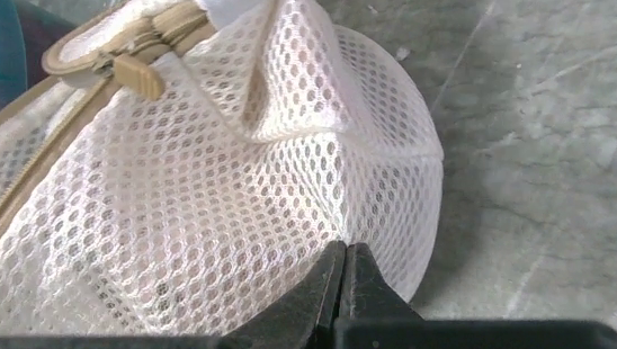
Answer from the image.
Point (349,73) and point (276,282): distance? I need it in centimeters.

about 7.2 cm

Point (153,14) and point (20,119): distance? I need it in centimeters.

about 5.9 cm

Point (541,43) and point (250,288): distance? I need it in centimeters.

about 14.5 cm

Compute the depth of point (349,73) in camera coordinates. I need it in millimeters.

about 165 mm

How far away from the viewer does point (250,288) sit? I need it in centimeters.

about 14.7 cm

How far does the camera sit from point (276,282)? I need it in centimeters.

about 14.6 cm

